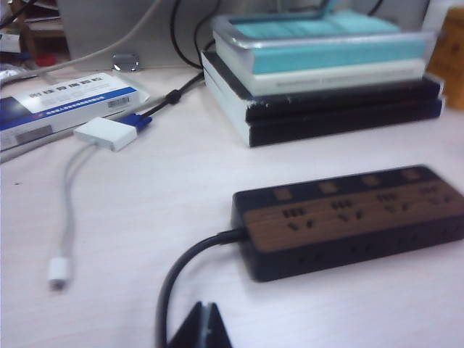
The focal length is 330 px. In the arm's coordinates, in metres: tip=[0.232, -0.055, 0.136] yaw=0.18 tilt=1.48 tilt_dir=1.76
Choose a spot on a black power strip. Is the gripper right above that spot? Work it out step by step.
Black power strip: pixel (348, 218)
Where the gripper would land: below the picture
Gap right in the picture ≈ 0.090 m
Gap up in the picture ≈ 0.133 m
Picture right, in the arm's axes = (cos(yaw), sin(yaw)) = (cos(0.18), sin(0.18)) = (0.984, 0.179)
Picture up, in the arm's axes = (-sin(yaw), cos(yaw)) = (-0.179, 0.984)
Move = gap right · picture right + gap up · picture up = 0.090 · (0.984, 0.179) + 0.133 · (-0.179, 0.984) = (0.065, 0.147) m
New position = tip + move = (0.232, -0.055) + (0.065, 0.147) = (0.297, 0.092) m
Length of the move = √(0.065² + 0.147²) = 0.161 m
Lined up (within 0.02 m)? 0.161 ≥ 0.02, so no
